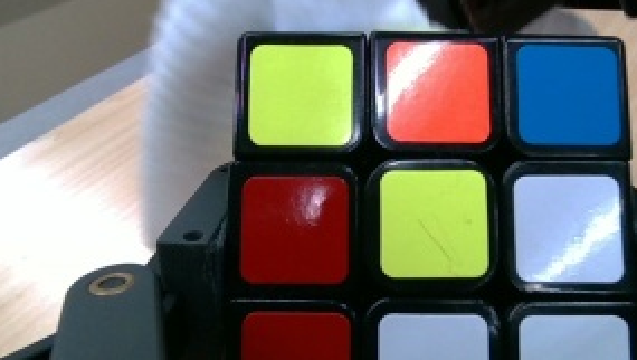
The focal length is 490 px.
How far into the scene is the spot at pixel (325, 260), counting from the camera?
[1] 50 millimeters
[2] 76 millimeters
-> [2] 76 millimeters
Taking depth into account, what's the distance between the spot at pixel (524, 119) and the spot at pixel (284, 146)?
[1] 38 millimeters
[2] 56 millimeters
[3] 118 millimeters
[4] 81 millimeters
-> [1] 38 millimeters
what depth is the spot at pixel (432, 238) at
[1] 113 millimeters
[2] 74 millimeters
-> [2] 74 millimeters
Compute the depth of the spot at pixel (284, 146) in camera coordinates.
[1] 334 millimeters
[2] 79 millimeters
[3] 688 millimeters
[4] 162 millimeters
-> [2] 79 millimeters
